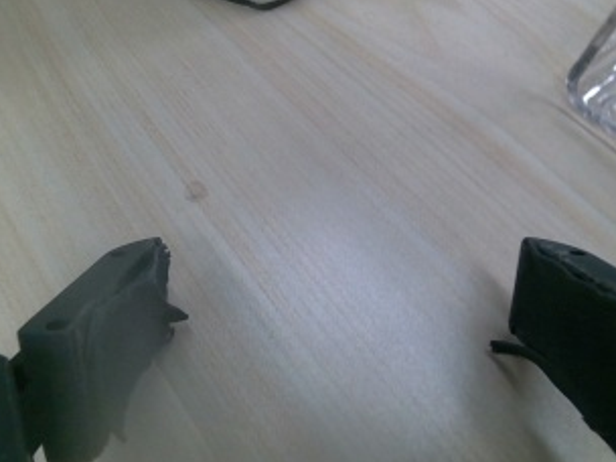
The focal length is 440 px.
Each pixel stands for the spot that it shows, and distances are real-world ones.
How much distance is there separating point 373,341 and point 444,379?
1.7cm

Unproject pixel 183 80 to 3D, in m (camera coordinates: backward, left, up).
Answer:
(-0.136, 0.039, 0.047)

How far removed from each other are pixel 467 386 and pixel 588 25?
12.8cm

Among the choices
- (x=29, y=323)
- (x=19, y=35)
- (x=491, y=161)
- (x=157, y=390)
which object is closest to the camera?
(x=29, y=323)

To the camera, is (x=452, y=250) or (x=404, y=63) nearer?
(x=452, y=250)

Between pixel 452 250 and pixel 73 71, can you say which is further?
pixel 73 71

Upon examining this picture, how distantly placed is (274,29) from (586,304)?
0.122m

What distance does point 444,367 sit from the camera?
0.326 feet

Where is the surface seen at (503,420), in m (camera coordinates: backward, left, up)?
(-0.095, -0.042, -0.041)

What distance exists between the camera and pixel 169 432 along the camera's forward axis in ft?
0.304

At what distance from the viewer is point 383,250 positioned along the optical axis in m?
0.111

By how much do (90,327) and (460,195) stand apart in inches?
3.72

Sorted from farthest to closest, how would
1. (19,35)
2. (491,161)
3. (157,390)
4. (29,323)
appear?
(19,35)
(491,161)
(157,390)
(29,323)

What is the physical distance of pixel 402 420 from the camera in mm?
94

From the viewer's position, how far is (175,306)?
4.08 inches

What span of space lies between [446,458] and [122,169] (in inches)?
4.23

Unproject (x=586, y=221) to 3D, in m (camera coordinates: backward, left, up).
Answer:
(-0.116, -0.073, 0.002)

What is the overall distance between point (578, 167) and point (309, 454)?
104 mm

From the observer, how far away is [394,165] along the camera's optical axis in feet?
0.402

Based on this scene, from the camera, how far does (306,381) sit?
0.320 feet

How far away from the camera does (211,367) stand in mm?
99

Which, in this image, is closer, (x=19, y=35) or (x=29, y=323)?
(x=29, y=323)

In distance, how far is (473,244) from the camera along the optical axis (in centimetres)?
11.2
